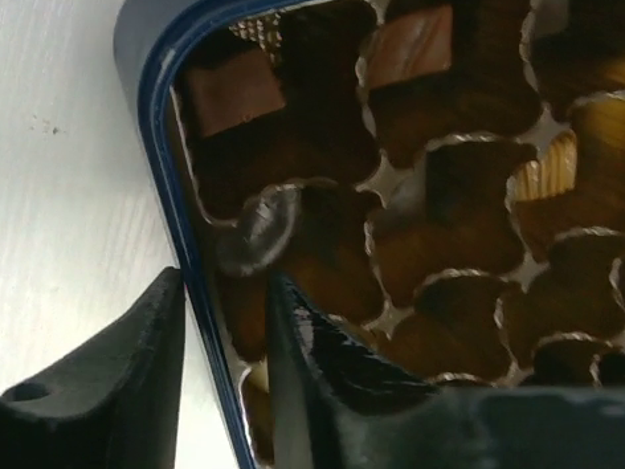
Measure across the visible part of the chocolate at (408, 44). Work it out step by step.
Physical size ≈ 1.6 cm
Edges: (401, 16), (417, 76)
Size in the image = √((417 − 401)² + (76 − 16)²) = 62 px
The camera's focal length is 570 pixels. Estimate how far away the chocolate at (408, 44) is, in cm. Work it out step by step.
Depth = focal length × physical size ÷ size in the image = 570 × 1.6 ÷ 62 = 14.7 cm
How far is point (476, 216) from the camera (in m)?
0.168
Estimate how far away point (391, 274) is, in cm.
16.5
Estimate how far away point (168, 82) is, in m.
0.106
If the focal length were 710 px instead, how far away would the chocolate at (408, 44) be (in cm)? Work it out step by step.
Depth = focal length × physical size ÷ size in the image = 710 × 1.6 ÷ 62 = 18.3 cm
